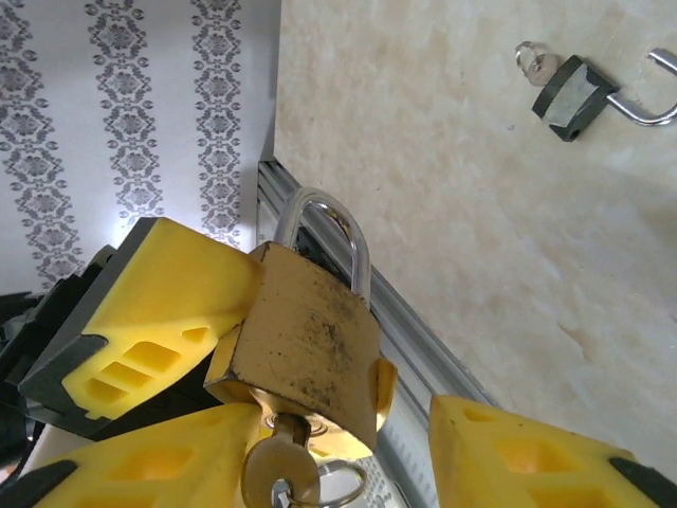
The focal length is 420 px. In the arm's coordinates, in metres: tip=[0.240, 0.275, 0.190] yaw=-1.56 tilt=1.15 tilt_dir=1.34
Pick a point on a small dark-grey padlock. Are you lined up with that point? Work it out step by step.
Small dark-grey padlock: at (570, 89)
Spot straight below the gripper: (341, 415)
Gap right in the image ≈ -0.073 m (measured parallel to the ground, though from here the point appears right of the landing spot)
Gap up in the image ≈ 0.090 m
Image right, in the arm's axes = (cos(yaw), sin(yaw)) = (cos(-1.56), sin(-1.56)) = (0.011, -1.000)
Image up, in the arm's axes = (-sin(yaw), cos(yaw)) = (1.000, 0.011)
Move = gap right × image right + gap up × image up = -0.073 × (0.011, -1.000) + 0.090 × (1.000, 0.011) = (0.089, 0.074) m
Target = tip + move = (0.240, 0.275) + (0.089, 0.074) = (0.329, 0.349) m
Distance to move = √(0.089² + 0.074²) = 0.116 m
Lined up (within 0.02 m)? 0.116 ≥ 0.02, so no
